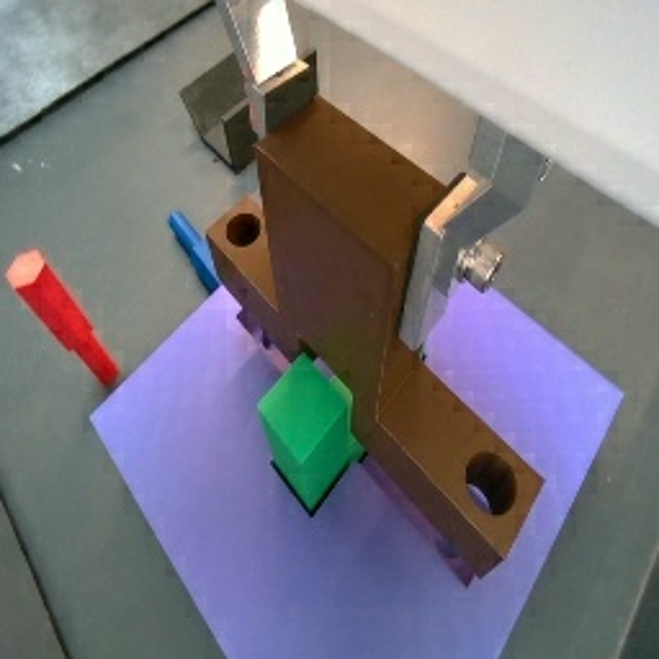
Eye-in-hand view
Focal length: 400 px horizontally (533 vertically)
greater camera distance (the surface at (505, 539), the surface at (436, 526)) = surface at (436, 526)
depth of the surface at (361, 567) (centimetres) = 20.6
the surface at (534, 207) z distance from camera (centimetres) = 37.6
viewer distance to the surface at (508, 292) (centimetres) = 33.7
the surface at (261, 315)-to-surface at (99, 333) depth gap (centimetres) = 11.6
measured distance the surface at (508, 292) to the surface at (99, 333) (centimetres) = 34.6
